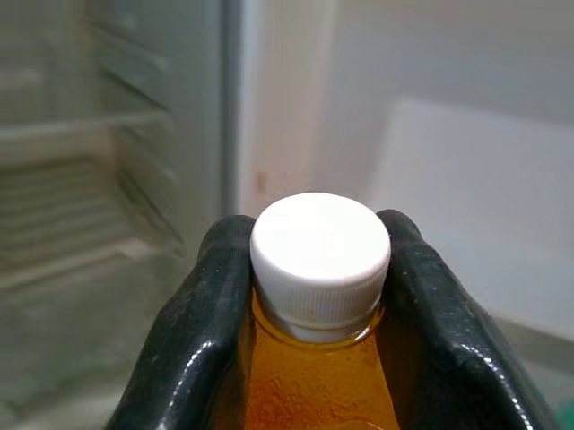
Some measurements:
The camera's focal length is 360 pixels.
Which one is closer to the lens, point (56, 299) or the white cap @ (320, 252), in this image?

white cap @ (320, 252)

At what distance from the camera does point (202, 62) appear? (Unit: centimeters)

31.6

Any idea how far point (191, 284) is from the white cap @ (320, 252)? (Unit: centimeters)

2.5

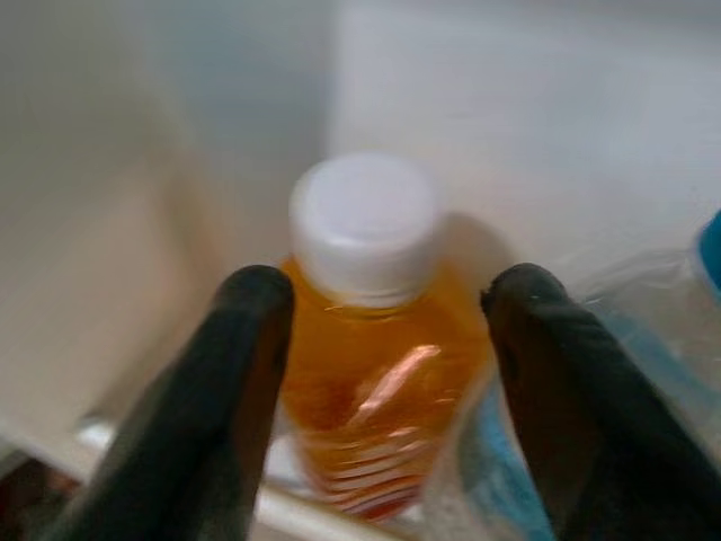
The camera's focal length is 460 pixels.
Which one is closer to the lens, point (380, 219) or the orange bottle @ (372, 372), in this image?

point (380, 219)

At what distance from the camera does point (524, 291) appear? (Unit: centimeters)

8.5

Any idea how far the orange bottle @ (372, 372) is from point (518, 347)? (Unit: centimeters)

3.9

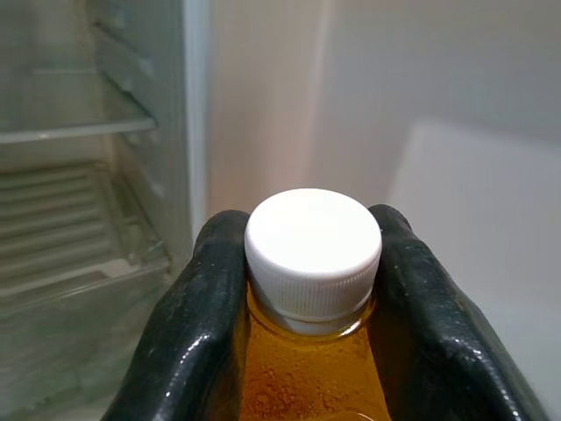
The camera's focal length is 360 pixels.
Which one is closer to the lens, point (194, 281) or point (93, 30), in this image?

point (194, 281)

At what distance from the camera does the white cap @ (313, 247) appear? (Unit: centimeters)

6.7

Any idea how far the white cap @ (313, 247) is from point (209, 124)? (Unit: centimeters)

21.0

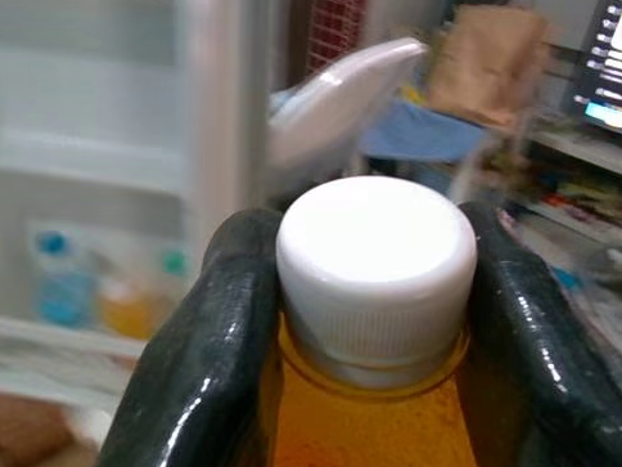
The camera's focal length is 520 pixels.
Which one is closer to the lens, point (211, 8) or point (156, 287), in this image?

point (211, 8)

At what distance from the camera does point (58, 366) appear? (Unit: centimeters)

71.0

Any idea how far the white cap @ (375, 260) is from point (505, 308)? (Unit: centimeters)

1.8

